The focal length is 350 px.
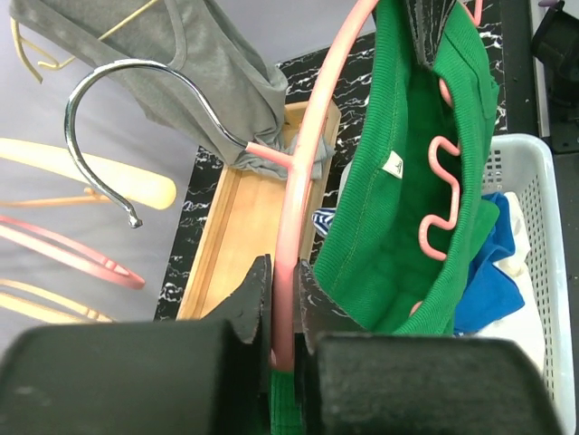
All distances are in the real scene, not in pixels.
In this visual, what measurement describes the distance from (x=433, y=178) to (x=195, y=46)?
1.406ft

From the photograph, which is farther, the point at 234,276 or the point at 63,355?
the point at 234,276

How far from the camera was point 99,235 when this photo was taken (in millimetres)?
701

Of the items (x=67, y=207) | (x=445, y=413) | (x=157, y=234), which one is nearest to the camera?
(x=445, y=413)

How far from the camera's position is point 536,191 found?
1.361 ft

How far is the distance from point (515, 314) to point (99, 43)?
0.633 meters

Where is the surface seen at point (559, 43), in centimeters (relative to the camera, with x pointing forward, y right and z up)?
(41.8, 32.1, 21.2)

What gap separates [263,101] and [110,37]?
0.818ft

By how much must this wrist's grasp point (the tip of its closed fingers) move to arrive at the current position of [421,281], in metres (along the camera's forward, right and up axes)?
(0.044, 0.074, -0.014)

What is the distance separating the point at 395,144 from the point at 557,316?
296 millimetres

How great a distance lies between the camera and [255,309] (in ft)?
0.290

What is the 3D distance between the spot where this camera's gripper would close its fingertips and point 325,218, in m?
0.341

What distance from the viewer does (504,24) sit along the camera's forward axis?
24.07 inches

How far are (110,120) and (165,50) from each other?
11.21 inches

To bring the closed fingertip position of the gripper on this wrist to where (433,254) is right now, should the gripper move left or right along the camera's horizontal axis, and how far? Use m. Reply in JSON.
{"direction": "right", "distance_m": 0.078}

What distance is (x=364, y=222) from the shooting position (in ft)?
0.583

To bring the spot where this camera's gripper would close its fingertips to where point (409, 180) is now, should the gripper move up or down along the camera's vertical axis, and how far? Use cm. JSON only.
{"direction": "up", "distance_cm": 4.3}

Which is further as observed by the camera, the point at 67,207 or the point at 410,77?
the point at 67,207

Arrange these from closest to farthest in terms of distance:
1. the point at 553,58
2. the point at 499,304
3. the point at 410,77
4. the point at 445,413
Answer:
the point at 445,413 → the point at 410,77 → the point at 499,304 → the point at 553,58

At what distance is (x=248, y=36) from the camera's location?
0.894 metres

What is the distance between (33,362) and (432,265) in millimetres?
195

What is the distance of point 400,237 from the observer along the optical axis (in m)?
0.198

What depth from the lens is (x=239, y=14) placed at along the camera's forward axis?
0.834 metres

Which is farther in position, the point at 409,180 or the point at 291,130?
the point at 291,130

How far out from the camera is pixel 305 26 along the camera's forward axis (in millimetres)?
840

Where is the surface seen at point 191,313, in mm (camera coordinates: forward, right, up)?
(702, -199, -184)

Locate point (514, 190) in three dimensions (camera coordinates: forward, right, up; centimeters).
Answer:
(47.6, 30.5, 4.1)
